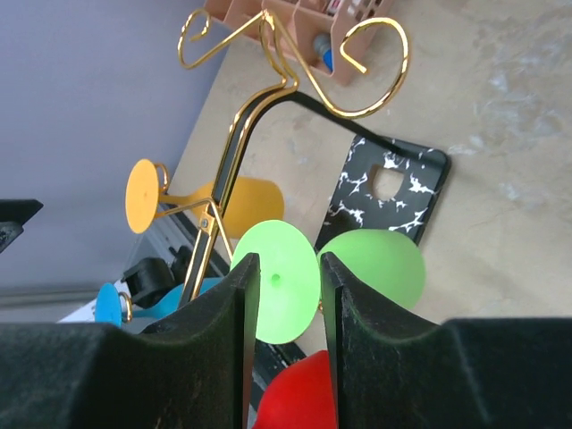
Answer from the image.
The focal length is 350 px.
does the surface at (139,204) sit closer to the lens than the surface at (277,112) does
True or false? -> true
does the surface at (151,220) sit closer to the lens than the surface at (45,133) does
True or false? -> true
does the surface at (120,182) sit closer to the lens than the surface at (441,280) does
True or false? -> false
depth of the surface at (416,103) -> 47.5 centimetres
